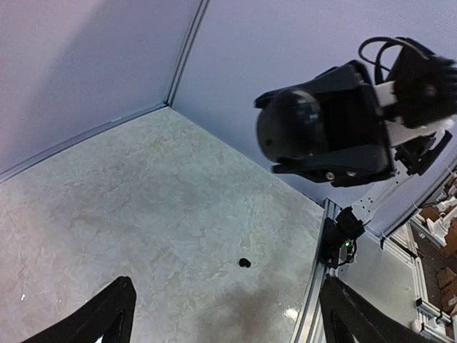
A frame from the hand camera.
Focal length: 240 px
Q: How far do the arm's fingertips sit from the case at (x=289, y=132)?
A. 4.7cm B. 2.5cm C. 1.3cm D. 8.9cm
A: D
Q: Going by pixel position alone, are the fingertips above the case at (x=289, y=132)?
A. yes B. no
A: B
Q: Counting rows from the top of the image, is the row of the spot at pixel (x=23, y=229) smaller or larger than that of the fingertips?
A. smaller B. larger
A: A
